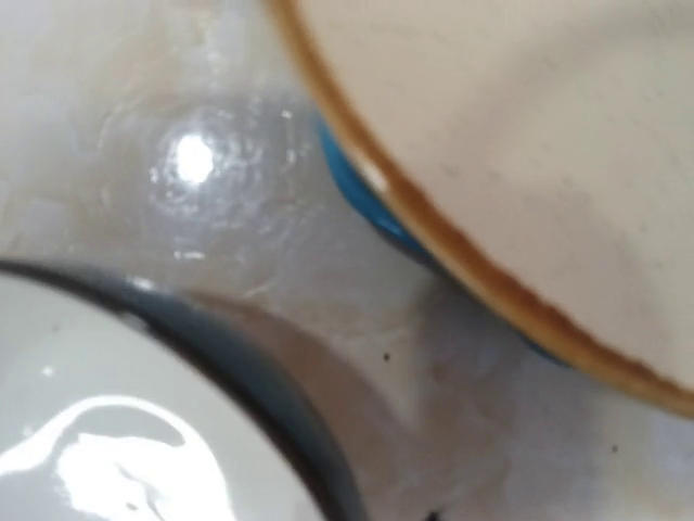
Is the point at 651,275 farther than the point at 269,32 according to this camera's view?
No

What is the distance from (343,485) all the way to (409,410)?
2.4 centimetres

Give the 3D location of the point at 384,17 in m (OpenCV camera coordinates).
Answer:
(0.005, -0.031, 0.067)

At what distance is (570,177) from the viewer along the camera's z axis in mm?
67

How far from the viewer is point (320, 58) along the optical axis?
0.06 metres

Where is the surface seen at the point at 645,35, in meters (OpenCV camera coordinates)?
(0.045, -0.033, 0.072)

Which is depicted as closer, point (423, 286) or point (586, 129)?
point (586, 129)

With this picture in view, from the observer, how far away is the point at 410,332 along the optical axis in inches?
4.97

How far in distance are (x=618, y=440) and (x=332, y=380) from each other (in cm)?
7.4

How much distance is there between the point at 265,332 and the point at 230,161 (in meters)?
0.04

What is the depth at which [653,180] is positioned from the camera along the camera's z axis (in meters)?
0.07

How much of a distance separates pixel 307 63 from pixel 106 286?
0.09 metres

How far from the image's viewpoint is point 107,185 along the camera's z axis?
0.12m

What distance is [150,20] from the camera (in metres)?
0.12

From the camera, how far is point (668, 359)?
0.06 m

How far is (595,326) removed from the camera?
59 mm

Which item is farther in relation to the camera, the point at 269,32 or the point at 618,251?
the point at 269,32

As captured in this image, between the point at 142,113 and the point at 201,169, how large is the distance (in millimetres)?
20

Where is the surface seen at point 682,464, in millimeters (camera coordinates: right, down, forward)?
(90, 54, 128)

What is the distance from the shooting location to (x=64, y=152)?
125 millimetres

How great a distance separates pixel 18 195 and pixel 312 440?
9.3 centimetres
